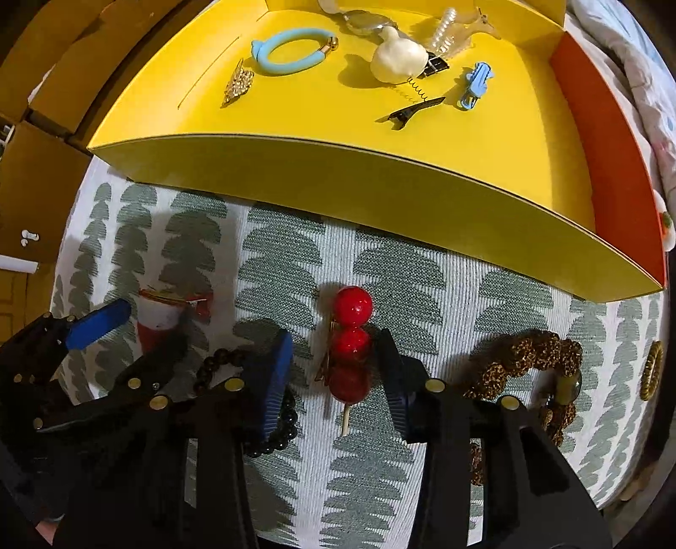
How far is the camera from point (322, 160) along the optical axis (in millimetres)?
75

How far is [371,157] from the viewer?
0.067m

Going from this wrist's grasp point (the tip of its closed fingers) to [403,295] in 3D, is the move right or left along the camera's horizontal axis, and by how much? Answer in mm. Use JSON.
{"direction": "right", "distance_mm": 32}

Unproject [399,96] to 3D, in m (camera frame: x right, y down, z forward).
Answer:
(0.038, -0.102, 0.125)

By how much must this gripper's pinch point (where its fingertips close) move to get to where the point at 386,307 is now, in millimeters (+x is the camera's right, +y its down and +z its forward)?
(24, -19, -6)

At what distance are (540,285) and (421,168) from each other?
97 millimetres

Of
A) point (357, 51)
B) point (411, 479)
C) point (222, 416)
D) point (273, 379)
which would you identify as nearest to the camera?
point (222, 416)

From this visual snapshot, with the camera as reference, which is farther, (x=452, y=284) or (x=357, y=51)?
(x=357, y=51)

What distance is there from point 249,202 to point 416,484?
7.66 inches

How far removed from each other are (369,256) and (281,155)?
0.221 ft

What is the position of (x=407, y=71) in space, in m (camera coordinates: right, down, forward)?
(0.041, -0.109, 0.108)

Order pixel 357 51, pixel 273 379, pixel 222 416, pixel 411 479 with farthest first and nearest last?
pixel 357 51 → pixel 411 479 → pixel 273 379 → pixel 222 416

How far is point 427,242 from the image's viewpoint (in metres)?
0.110

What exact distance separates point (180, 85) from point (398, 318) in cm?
23.7

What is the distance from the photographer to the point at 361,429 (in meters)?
0.119

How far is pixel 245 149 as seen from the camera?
8.0 centimetres

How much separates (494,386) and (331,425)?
0.277 feet

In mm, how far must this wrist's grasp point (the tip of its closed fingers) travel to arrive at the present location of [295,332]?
22

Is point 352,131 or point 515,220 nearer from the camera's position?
point 515,220

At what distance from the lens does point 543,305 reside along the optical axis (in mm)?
101

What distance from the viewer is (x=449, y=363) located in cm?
11.3

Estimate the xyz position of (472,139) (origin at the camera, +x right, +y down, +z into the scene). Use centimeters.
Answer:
(7.6, -7.2, 11.4)

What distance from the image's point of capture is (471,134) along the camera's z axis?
0.115 meters

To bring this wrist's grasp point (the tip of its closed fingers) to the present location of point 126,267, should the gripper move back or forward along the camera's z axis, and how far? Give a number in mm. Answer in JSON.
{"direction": "forward", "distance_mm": 20}

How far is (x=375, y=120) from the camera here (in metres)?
0.123

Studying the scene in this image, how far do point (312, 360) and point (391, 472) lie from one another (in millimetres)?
82
